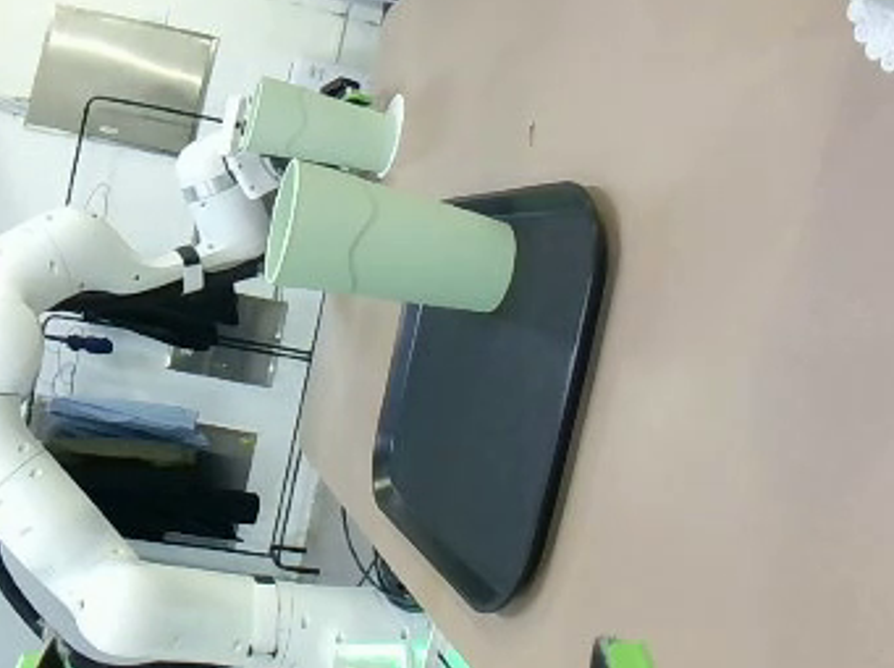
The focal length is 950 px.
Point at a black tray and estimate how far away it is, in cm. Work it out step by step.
Location: (483, 383)
Opposite edges: (442, 571), (533, 186)
Size in the image = √((533 - 442)² + (571 - 186)²) = 396 px
Actual size ≈ 26.4 cm
Depth = focal length · actual size / size in the image = 950 · 26.4 / 396 = 63.3 cm
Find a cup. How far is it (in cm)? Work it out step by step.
Location: (349, 234)
Opposite edges: (274, 219), (513, 267)
Size in the image = √((513 - 274)² + (267 - 219)²) = 244 px
Actual size ≈ 16.3 cm
Depth = focal length · actual size / size in the image = 950 · 16.3 / 244 = 63.5 cm
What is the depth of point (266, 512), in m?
4.485
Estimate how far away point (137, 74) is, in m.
4.208
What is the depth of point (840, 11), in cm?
33.0
